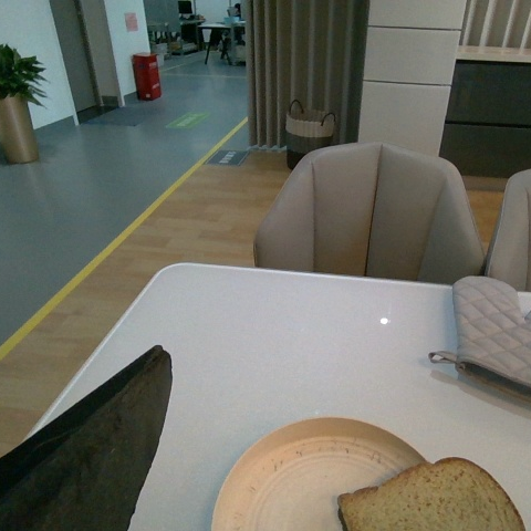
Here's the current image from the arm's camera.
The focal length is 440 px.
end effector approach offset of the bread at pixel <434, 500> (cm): 15.6
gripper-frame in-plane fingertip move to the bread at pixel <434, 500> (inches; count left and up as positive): -4.0, -11.8
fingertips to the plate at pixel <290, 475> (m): 0.396
